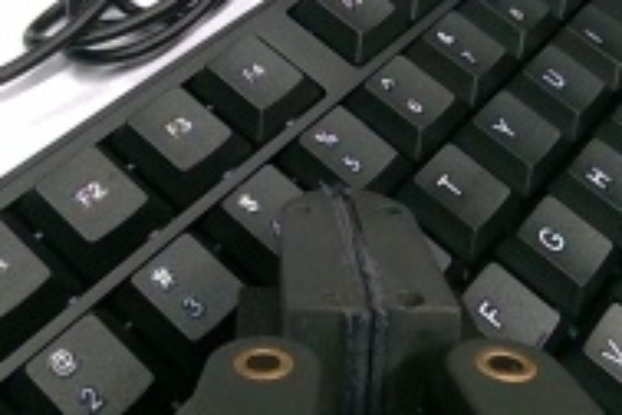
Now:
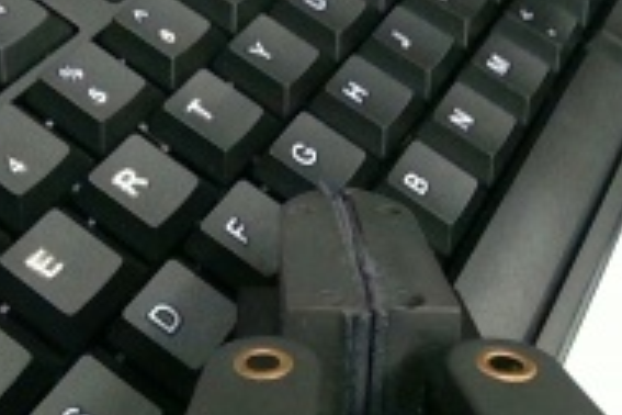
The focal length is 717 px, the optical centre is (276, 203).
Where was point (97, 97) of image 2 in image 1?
[351, 165]
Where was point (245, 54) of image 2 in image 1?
[488, 130]
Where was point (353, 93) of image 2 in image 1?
[597, 179]
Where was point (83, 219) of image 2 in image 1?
hidden
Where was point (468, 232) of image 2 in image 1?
out of view
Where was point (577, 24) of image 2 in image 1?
out of view
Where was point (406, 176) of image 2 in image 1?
out of view
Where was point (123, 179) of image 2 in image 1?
hidden
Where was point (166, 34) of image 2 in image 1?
[413, 104]
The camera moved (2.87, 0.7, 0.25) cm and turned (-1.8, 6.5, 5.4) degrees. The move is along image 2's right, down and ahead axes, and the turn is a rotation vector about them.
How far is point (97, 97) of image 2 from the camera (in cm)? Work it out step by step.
Same point in image 1: (351, 165)
Lens distortion: small
Corrected for the turn = (351, 165) rotated by (1.8, -6.5, -5.4) degrees = (265, 140)
Disparity in x = 265 - 97 = 168 px
Pixels from centre = 265 - 276 = -11 px
Depth = (focal length * move right - pixels from centre * move ahead) / disparity = (717 * 2.87 - (-11) * 0.25) / 168 = (2057.79 - (-2.75)) / 168 = 2060.54 / 168 = 12.3 cm
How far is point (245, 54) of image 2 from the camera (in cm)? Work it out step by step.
Same point in image 1: (488, 130)
Lens distortion: small
Corrected for the turn = (488, 130) rotated by (1.8, -6.5, -5.4) degrees = (394, 94)
Disparity in x = 394 - 245 = 149 px
Pixels from centre = 394 - 276 = 118 px
Depth = (focal length * move right - pixels from centre * move ahead) / disparity = (717 * 2.87 - 118 * 0.25) / 149 = (2057.79 - 29.5) / 149 = 2028.29 / 149 = 13.6 cm
